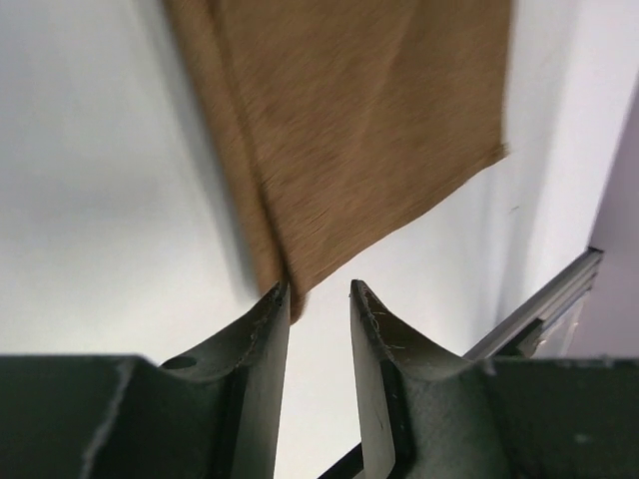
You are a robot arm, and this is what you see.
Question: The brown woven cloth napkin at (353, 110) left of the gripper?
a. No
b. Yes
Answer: a

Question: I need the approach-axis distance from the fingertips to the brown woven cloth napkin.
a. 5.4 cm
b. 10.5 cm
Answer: b

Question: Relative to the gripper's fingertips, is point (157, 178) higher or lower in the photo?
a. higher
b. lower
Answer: a

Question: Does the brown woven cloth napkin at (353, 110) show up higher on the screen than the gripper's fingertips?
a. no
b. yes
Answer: b

